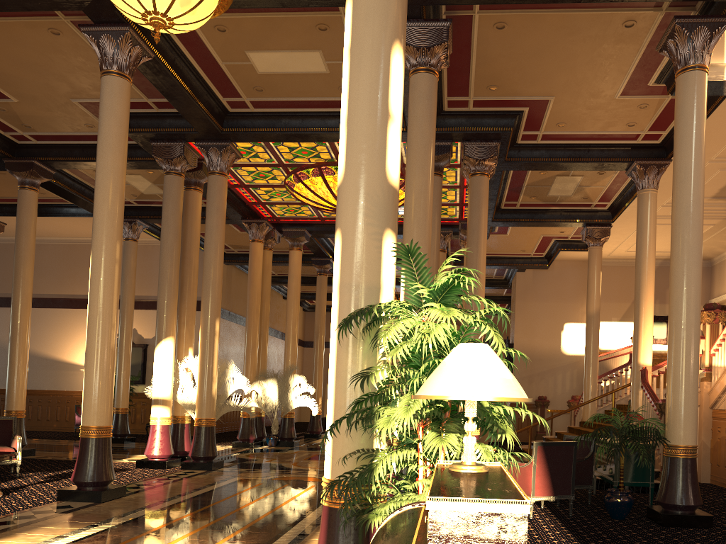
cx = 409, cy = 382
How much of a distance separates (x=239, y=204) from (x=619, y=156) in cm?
898

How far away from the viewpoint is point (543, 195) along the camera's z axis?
14.3 m

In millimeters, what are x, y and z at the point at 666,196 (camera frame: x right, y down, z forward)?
(5961, -4372, 14541)

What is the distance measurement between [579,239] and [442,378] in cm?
1721

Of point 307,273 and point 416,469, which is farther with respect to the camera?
point 307,273

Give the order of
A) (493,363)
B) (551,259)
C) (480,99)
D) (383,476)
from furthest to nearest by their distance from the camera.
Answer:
(551,259) → (480,99) → (383,476) → (493,363)

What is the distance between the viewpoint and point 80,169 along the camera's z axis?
13.5 m

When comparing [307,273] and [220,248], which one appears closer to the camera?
[220,248]

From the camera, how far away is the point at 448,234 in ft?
53.7

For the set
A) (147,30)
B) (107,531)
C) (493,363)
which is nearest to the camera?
(493,363)

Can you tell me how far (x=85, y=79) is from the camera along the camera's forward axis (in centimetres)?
961

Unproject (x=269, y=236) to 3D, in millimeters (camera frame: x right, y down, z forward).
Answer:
(-3893, -3941, 16682)

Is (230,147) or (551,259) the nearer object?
(230,147)

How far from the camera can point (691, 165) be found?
23.7 ft

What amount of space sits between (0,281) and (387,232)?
21.7m

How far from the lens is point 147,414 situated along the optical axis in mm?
19749

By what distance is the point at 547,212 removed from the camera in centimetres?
1538

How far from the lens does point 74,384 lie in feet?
65.5

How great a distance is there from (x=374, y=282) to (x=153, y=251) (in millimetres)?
18878

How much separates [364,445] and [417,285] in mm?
905

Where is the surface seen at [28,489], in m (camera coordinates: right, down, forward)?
(-5.15, 1.46, 8.32)

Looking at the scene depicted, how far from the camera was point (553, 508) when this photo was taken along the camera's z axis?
7981 mm

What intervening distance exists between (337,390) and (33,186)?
1224cm
